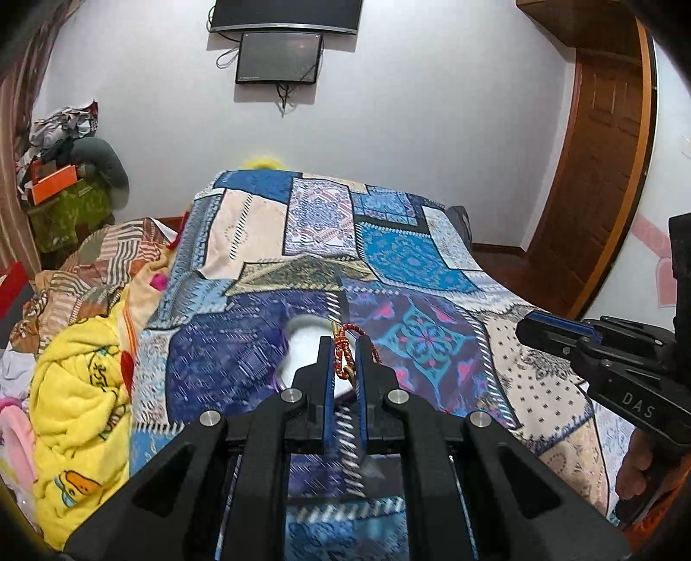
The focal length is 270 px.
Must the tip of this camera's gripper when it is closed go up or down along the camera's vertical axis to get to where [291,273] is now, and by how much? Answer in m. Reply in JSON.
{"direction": "up", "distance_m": 0.043}

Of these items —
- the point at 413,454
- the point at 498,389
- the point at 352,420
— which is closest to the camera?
the point at 413,454

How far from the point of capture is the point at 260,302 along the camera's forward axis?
308 mm

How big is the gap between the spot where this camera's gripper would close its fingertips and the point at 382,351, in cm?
17.6

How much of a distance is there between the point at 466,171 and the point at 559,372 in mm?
1584

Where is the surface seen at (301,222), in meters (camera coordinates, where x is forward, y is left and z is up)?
(0.637, 0.110, 0.136)

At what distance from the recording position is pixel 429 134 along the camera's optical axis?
1336mm

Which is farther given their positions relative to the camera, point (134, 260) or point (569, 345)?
point (134, 260)

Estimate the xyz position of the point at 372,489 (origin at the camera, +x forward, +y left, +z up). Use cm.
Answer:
(16.8, -2.1, -17.7)

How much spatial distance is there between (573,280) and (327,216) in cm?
185.5

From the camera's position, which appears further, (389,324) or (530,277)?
(530,277)

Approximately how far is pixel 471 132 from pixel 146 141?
1933 millimetres

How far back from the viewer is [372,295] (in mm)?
358

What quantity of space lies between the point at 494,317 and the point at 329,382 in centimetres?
38.0

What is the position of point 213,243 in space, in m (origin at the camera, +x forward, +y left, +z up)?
(0.474, 0.262, 0.068)

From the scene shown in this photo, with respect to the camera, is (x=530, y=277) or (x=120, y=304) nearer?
(x=120, y=304)

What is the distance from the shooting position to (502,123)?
1321 millimetres

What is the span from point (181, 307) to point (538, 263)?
2.34 m

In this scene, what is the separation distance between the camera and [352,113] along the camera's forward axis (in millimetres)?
1212

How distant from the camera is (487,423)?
0.200ft

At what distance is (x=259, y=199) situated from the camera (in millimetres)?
623

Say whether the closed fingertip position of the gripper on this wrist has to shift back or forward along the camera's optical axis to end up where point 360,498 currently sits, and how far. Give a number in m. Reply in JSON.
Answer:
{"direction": "forward", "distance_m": 0.029}

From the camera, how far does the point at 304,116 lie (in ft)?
3.86

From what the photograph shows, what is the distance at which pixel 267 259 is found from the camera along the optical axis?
1.689 feet

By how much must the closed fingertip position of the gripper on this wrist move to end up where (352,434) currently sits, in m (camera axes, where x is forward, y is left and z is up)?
(0.084, -0.005, -0.109)

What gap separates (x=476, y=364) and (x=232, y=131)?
1436mm

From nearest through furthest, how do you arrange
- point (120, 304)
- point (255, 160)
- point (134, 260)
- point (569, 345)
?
point (569, 345)
point (120, 304)
point (134, 260)
point (255, 160)
